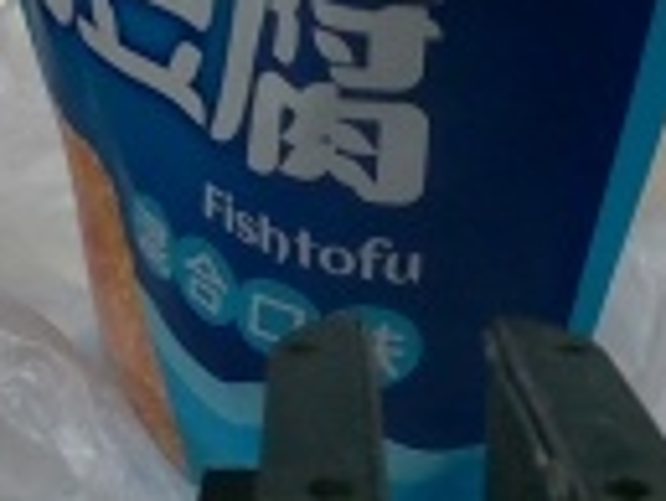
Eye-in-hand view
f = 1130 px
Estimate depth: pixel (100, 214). About 8.2 inches.
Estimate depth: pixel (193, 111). About 6.6 inches.
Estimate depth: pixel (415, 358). About 6.6 inches.
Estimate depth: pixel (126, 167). About 7.5 inches.
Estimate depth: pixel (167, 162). About 7.0 inches.
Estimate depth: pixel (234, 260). About 6.9 inches.
